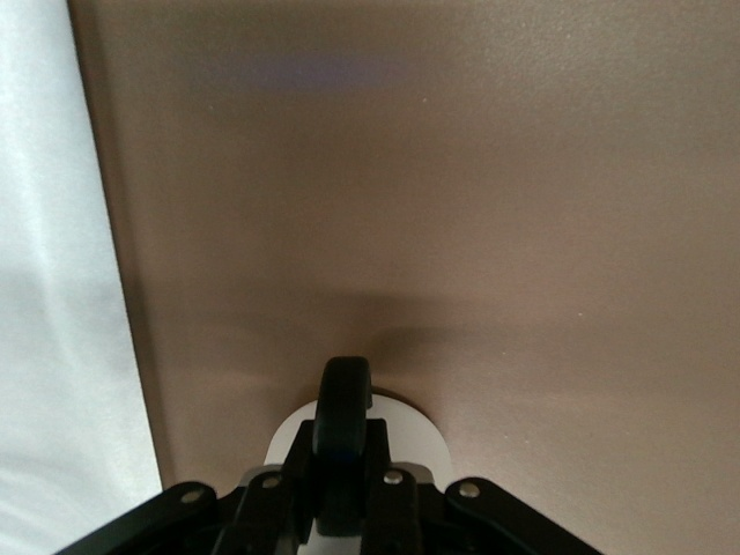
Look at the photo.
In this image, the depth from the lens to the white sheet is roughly 235 millimeters.
